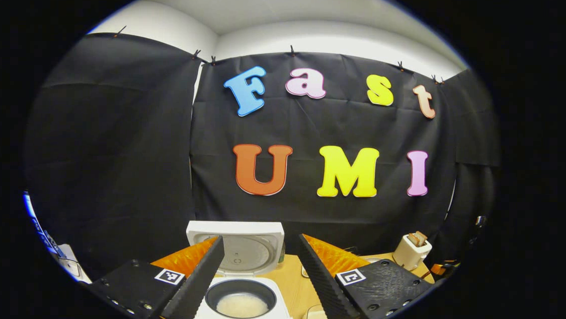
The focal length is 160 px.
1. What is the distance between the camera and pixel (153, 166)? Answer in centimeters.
Pixel (153, 166) sits about 59.6 centimeters away.
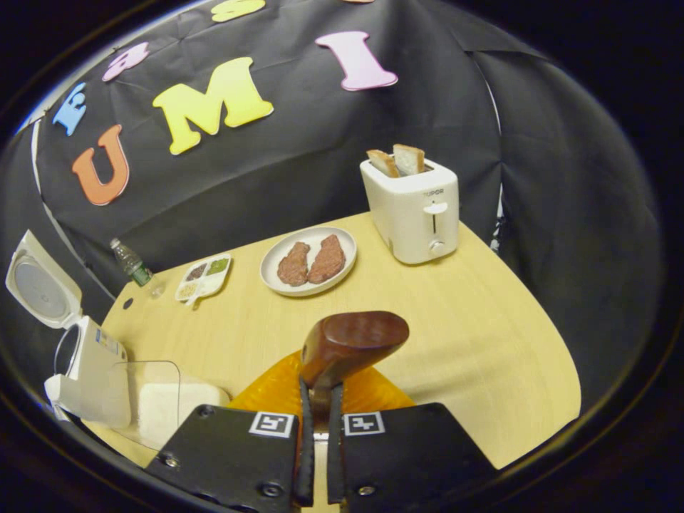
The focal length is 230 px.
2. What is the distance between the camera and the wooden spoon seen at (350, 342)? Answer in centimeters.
The wooden spoon seen at (350, 342) sits about 6.6 centimeters away.
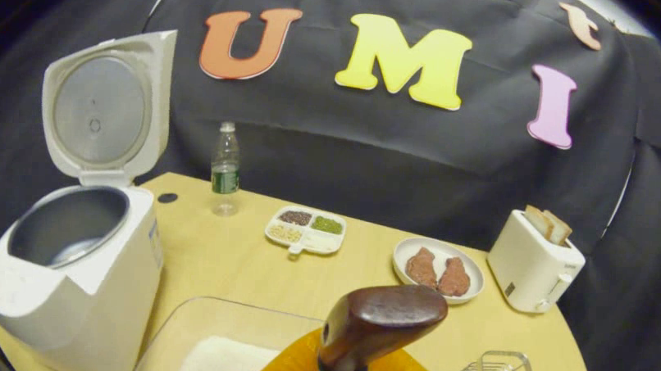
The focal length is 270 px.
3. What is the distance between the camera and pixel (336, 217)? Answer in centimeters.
Pixel (336, 217) sits about 64.6 centimeters away.
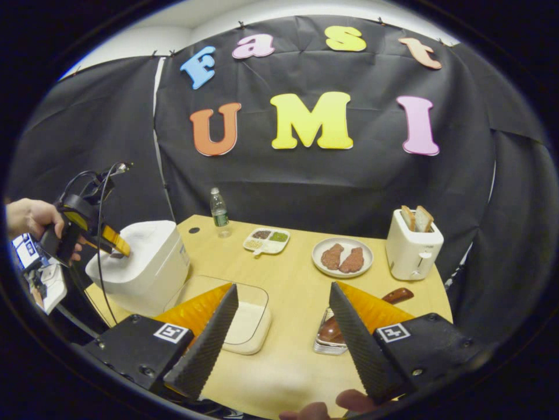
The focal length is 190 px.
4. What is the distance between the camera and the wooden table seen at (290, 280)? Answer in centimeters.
The wooden table seen at (290, 280) sits about 53.0 centimeters away.
